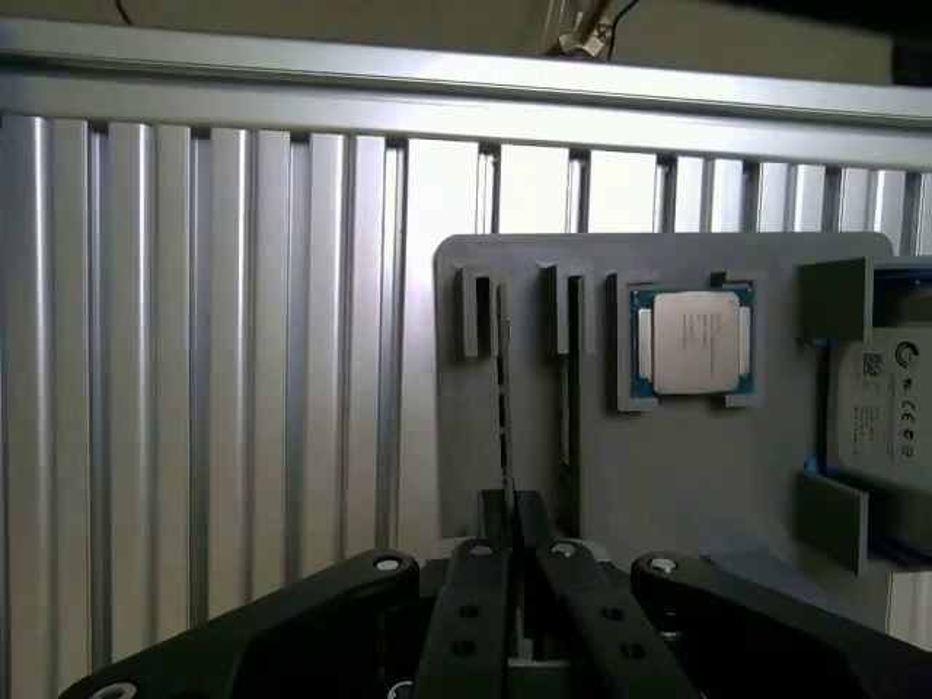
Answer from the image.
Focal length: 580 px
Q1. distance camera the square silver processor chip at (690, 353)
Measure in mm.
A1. Approximately 238 millimetres.

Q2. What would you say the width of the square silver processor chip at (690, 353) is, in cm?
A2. Approximately 4.8 centimetres.

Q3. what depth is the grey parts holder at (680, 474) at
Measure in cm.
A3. Approximately 25.6 centimetres.

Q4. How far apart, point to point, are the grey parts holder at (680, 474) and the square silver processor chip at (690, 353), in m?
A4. Approximately 0.057 metres.

